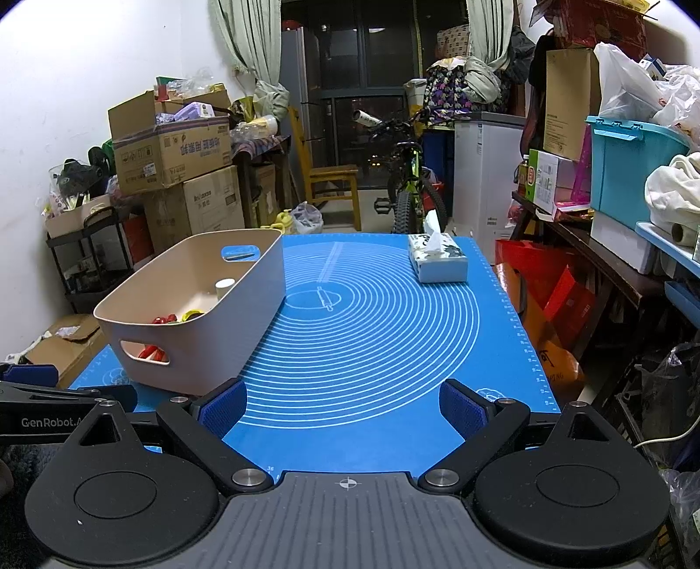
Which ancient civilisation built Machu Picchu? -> The Inca built Machu Picchu in the 15th century.
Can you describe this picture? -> A black two-jawed gripper faces a blue mat holding a beige bin and a tissue box, in a cluttered room with cardboard boxes, a bicycle and a wooden chair.
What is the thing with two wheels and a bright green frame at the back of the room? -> A bicycle
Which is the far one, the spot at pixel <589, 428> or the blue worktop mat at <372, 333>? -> the blue worktop mat at <372, 333>
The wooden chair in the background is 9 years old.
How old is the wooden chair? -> 9 years
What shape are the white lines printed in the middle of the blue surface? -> They are concentric circles.
